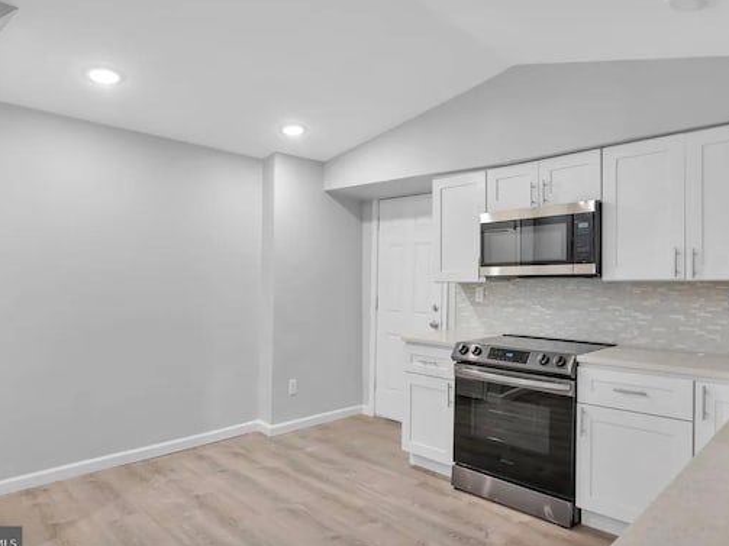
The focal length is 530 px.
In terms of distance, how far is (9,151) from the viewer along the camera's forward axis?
326 centimetres

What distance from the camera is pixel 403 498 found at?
3089mm

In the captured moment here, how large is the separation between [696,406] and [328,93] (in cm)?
270

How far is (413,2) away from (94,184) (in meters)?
2.38

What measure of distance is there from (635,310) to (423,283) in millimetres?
1843

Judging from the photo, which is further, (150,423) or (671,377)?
(150,423)

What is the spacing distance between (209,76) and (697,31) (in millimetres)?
2533

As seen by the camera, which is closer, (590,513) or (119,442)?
(590,513)

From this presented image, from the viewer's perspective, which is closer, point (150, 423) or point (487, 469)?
point (487, 469)

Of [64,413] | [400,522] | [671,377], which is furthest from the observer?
[64,413]

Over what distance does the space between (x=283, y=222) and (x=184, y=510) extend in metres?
2.23

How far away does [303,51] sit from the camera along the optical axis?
9.69ft

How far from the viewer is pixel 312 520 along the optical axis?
9.36 ft

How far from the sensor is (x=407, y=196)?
4663mm

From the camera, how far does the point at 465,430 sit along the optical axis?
10.4 ft

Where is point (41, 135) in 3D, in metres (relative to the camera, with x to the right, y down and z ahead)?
(-1.99, -0.85, 3.38)

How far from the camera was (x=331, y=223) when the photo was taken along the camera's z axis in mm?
4725

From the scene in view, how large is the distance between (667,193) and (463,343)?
1.38 m

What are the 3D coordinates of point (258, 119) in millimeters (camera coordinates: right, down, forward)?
(-738, -1080, 3760)

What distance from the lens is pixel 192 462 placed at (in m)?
3.75

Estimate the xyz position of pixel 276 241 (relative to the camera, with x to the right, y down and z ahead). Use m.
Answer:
(-0.71, -0.26, 4.33)

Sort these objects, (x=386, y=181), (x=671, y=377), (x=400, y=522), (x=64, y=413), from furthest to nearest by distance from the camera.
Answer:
(x=386, y=181)
(x=64, y=413)
(x=400, y=522)
(x=671, y=377)

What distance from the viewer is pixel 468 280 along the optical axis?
11.7ft
